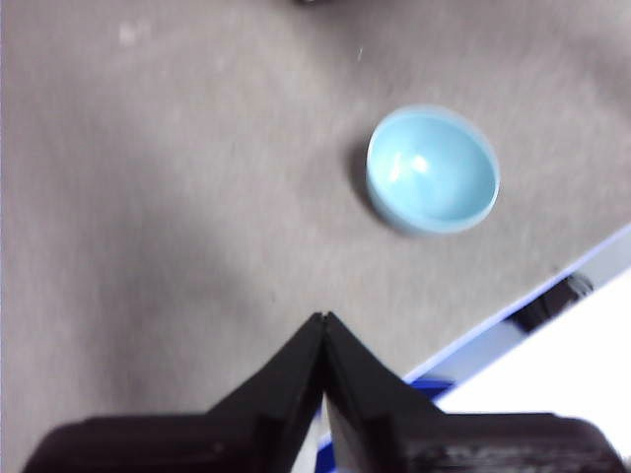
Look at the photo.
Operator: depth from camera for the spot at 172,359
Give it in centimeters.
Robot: ~34cm
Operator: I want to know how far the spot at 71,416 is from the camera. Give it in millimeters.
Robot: ~317mm
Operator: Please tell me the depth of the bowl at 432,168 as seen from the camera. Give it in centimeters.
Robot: ~44cm
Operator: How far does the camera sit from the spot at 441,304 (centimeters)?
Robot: ~40cm
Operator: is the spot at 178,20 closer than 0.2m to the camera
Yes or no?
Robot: no
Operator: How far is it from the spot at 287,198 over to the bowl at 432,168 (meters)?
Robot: ~0.15m
